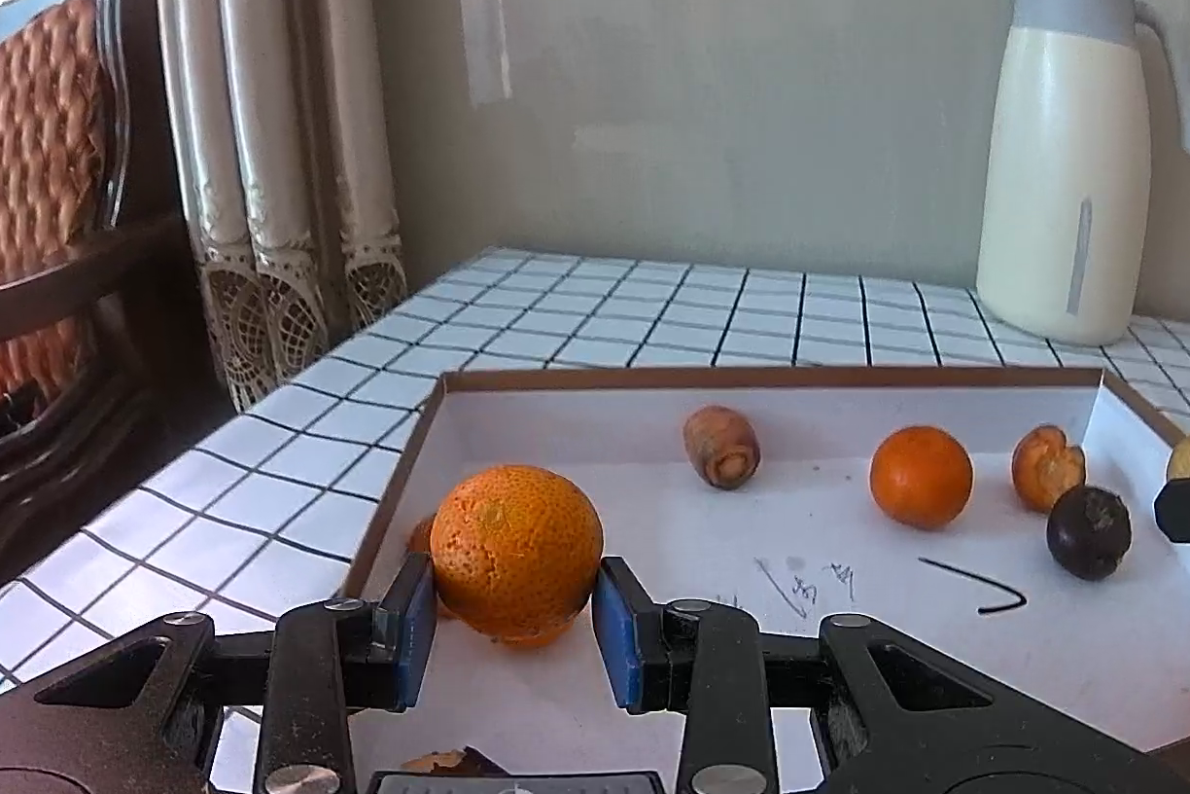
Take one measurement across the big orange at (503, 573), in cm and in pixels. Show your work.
True size ≈ 3.7 cm
Opposite edges: (475, 630), (554, 472)
Apparent size = √((554 - 475)² + (630 - 472)²) = 177 px
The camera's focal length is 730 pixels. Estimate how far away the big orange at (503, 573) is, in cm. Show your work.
Distance = focal length × true size / apparent size = 730 × 3.7 / 177 = 15.3 cm
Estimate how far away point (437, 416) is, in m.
0.300
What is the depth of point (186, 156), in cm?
61.2
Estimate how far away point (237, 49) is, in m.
0.534
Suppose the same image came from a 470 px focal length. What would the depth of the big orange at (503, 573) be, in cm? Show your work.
Distance = focal length × true size / apparent size = 470 × 3.7 / 177 = 9.8 cm
